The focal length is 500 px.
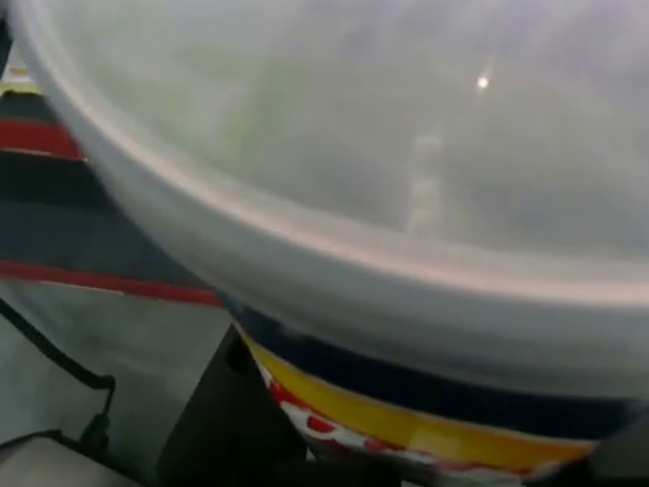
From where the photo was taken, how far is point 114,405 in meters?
0.97

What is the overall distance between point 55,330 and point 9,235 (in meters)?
0.20

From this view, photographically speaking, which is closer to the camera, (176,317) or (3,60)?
(3,60)

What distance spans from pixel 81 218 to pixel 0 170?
0.20 meters

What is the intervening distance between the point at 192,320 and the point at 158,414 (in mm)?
182

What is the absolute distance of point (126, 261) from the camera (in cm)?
95.3

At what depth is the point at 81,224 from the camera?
98.1cm

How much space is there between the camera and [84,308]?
1.03 metres

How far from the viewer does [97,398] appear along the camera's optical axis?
96.9 centimetres

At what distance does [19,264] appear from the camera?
0.96 meters

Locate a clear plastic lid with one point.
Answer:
(455, 167)

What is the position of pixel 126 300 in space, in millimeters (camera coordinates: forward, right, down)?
(1037, -393, 115)

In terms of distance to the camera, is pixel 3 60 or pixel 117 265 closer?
pixel 3 60

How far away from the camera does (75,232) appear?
976 millimetres

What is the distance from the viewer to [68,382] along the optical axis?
97.9cm

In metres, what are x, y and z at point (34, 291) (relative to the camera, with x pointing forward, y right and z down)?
(1.045, -0.574, 0.096)

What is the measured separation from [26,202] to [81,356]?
31.1cm
